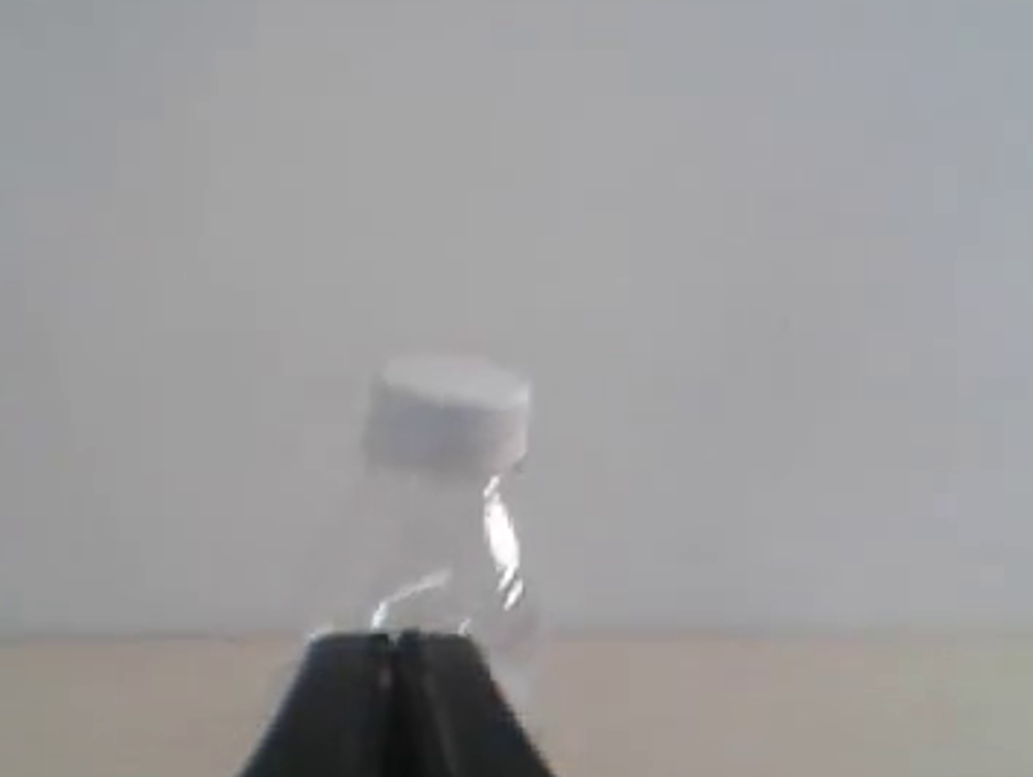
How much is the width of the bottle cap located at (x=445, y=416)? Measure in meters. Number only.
0.03
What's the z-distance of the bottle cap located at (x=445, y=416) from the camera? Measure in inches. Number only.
12
